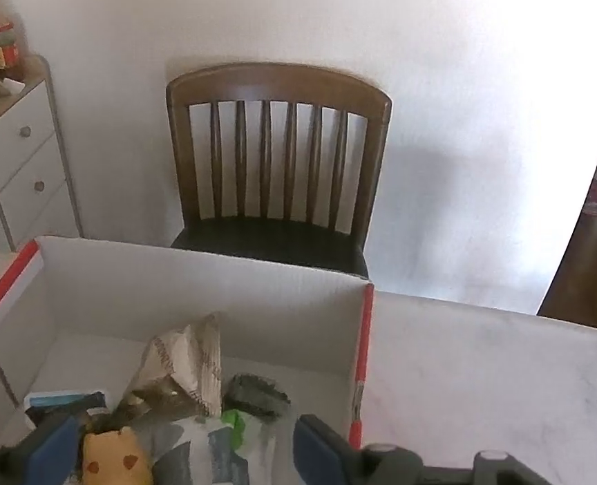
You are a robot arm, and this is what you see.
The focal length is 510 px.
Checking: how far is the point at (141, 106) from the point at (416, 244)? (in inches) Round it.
roughly 29 inches

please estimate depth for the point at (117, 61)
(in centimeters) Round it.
roughly 102 centimeters

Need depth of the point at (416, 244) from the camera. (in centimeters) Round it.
roughly 128 centimeters

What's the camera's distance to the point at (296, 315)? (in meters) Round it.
roughly 0.40 meters

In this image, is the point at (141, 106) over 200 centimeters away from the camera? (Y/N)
N

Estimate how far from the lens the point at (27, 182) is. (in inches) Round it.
roughly 38 inches

